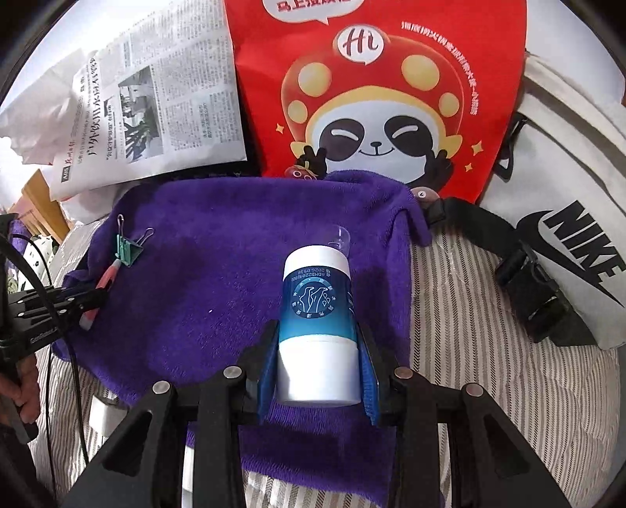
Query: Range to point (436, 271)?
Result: Approx. 18.4 centimetres
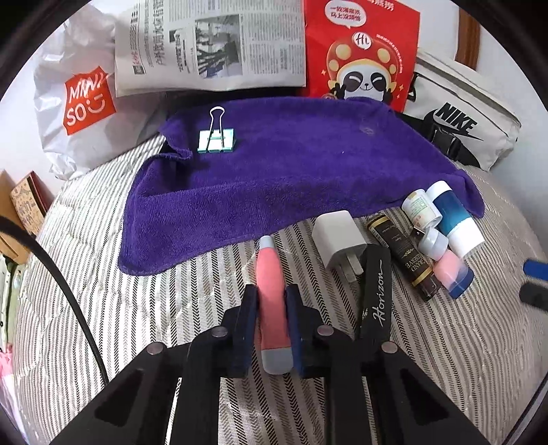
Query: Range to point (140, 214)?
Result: Approx. 12.6 centimetres
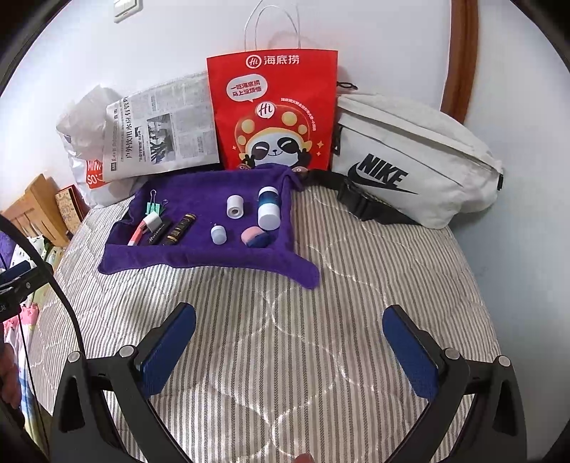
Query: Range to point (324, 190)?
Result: Approx. 43.4 centimetres
